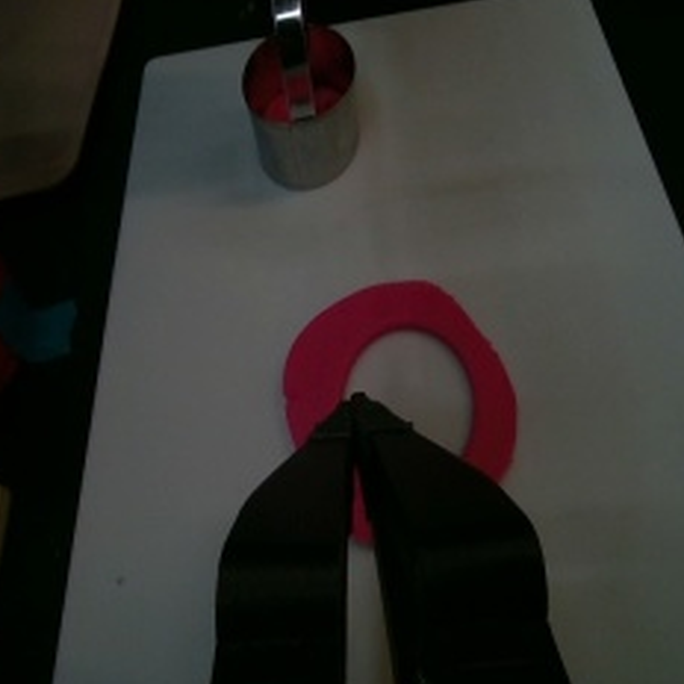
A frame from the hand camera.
Q: How far back from the lens is the white board located at column 193, row 322? No need to be exact.
A: 22 cm.
Q: Can you tell how far the surface at column 122, row 661 is from the camera? No need to be exact.
A: 17 cm.
Q: Need to know how much deeper the surface at column 95, row 4 is than the surface at column 172, row 116. No need to be exact.
A: 6 cm.
Q: The surface at column 187, row 145 vs the surface at column 658, row 228: how much deeper into the scene is the first? No need to be exact.
A: 5 cm.
Q: How much distance separates the camera from the surface at column 178, row 231? No need to be exact.
A: 24 cm.
Q: From this vantage point, how far off is the surface at column 490, row 148? No need to be exact.
A: 24 cm.
Q: How far is the white board located at column 193, row 322 to the surface at column 95, row 4? No need to be exact.
A: 24 cm.
